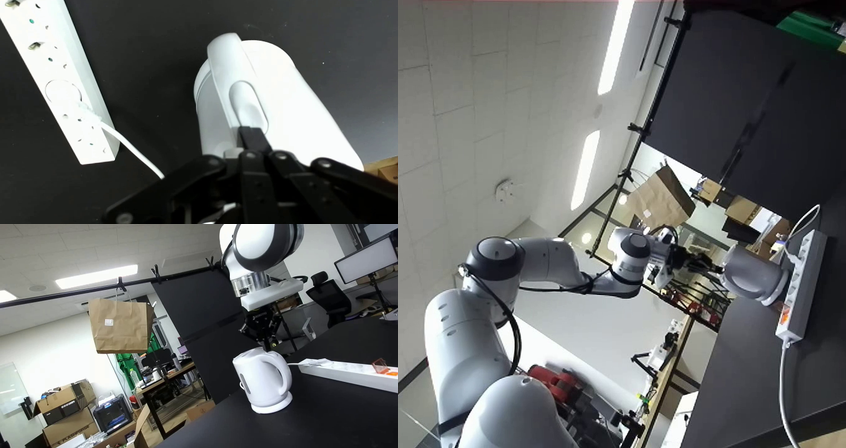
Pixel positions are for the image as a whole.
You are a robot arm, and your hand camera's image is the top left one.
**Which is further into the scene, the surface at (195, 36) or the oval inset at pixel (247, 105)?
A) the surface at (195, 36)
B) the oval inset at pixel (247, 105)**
A) the surface at (195, 36)

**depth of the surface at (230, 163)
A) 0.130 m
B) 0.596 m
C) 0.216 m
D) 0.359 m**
A) 0.130 m

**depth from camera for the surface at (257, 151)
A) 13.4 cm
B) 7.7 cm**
A) 13.4 cm

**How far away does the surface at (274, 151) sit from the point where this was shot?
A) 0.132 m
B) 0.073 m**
A) 0.132 m

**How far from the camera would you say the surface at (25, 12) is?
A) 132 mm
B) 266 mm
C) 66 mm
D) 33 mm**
B) 266 mm

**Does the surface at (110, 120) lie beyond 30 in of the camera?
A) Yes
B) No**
B) No

